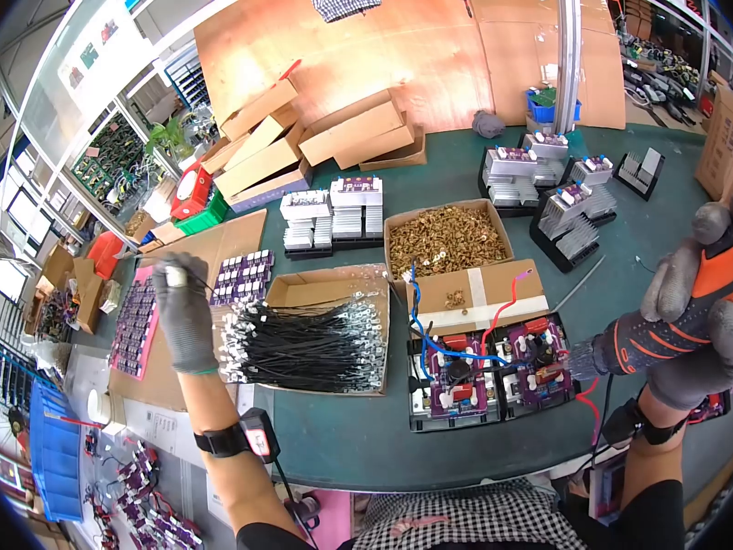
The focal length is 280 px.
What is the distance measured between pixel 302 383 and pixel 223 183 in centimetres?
59.1

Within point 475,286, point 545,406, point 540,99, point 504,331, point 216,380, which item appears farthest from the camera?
point 540,99

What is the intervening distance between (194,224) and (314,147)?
46.0 centimetres

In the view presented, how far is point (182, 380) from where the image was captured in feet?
0.876

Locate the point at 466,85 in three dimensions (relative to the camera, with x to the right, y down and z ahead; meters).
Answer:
(0.282, -0.531, 0.626)

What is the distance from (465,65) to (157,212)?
3.474ft

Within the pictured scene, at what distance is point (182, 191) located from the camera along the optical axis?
755 mm

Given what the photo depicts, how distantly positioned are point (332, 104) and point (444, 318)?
2.262 feet

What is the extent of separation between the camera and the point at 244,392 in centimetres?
47.5

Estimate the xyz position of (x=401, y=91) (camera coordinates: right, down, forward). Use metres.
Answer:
(0.099, -0.519, 0.673)

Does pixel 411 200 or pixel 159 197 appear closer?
pixel 411 200

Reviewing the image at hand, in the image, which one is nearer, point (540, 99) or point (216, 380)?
point (216, 380)

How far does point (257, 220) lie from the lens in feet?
2.346

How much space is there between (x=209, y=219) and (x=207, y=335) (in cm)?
57.7

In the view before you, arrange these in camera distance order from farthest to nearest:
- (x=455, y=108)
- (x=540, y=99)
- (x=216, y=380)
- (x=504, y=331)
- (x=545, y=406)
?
(x=455, y=108)
(x=540, y=99)
(x=504, y=331)
(x=216, y=380)
(x=545, y=406)

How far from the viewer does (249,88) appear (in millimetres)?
699

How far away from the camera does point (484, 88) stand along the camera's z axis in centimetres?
61.8

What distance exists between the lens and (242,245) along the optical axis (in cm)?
68.1

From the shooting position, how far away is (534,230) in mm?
460

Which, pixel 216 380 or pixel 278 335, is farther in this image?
pixel 278 335

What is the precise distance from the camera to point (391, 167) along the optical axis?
2.243ft

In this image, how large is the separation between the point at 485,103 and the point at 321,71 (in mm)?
486

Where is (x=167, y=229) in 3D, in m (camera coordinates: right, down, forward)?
(-0.679, -0.147, 0.777)
